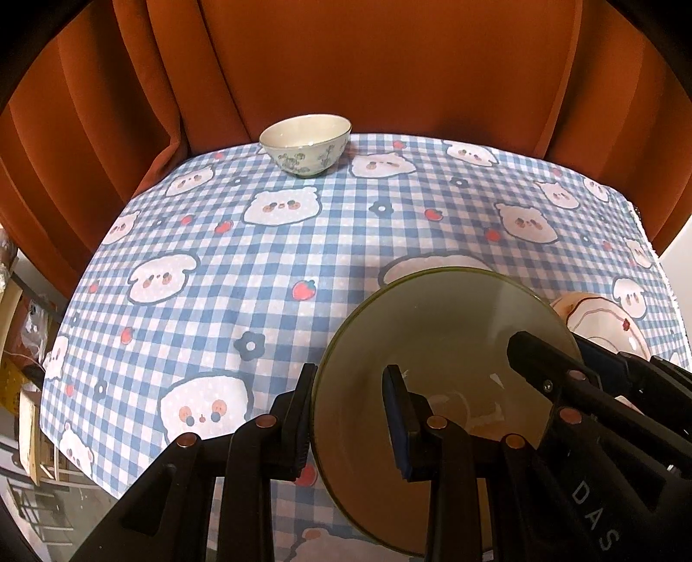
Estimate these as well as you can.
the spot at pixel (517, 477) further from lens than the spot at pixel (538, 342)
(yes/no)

no

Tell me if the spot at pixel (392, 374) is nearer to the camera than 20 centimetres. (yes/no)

yes

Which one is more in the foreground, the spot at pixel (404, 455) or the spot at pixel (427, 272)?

the spot at pixel (404, 455)

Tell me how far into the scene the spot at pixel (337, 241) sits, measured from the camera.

28.7 centimetres

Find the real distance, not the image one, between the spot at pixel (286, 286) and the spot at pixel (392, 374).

17.6 centimetres

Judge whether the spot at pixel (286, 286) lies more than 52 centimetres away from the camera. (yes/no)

no

